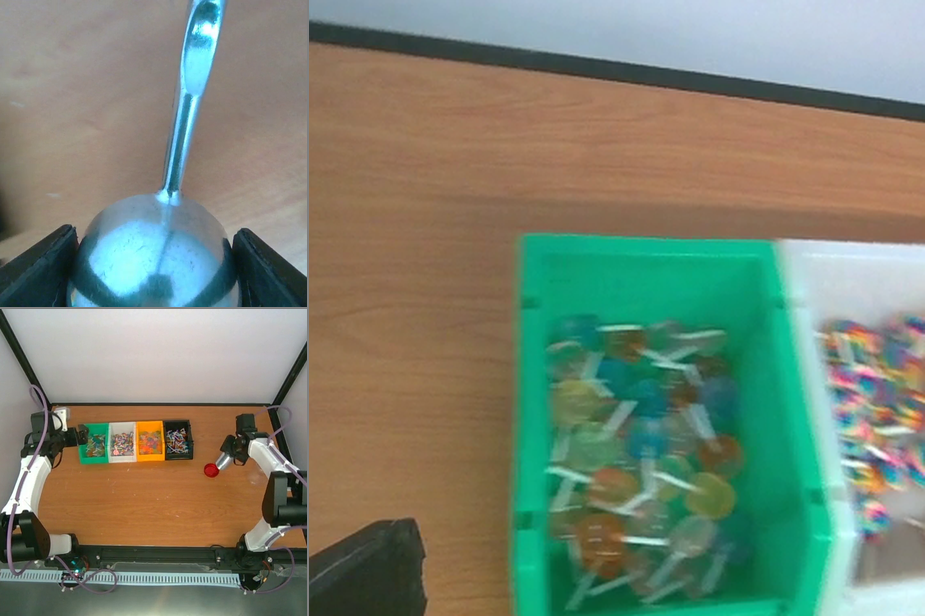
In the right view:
The distance from the fingertips to the candies near (638, 461) is 22 centimetres.
